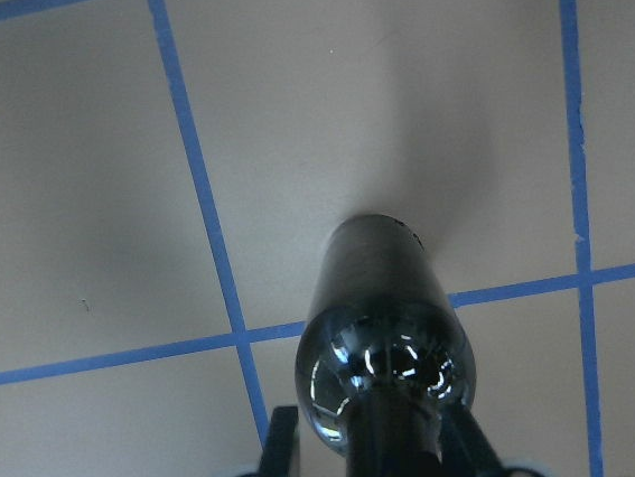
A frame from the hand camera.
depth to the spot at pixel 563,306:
35.1 centimeters
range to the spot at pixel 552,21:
30.4 centimeters
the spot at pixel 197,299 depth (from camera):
36.4 centimeters
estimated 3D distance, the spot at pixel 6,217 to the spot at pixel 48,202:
3.3 centimeters
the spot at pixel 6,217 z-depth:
35.7 centimeters
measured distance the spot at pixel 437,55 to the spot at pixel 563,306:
18.9 centimeters
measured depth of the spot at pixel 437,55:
31.3 centimeters
